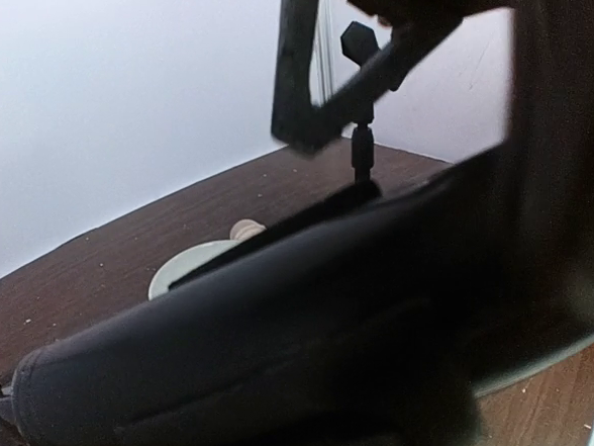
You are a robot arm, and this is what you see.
I need to know: is the spot at (x=10, y=240) nearer the camera than the spot at (x=50, y=16) is?
no
Estimate the distance from the camera to the spot at (x=438, y=155).
69.9 centimeters
What's the camera's distance to the spot at (x=510, y=412)?
20.2 centimeters
Can you tell how far the spot at (x=443, y=62) is from the camera?
59.6 centimeters
Of the spot at (x=133, y=445) and the spot at (x=94, y=204), which is a longer way from the camera?
the spot at (x=94, y=204)
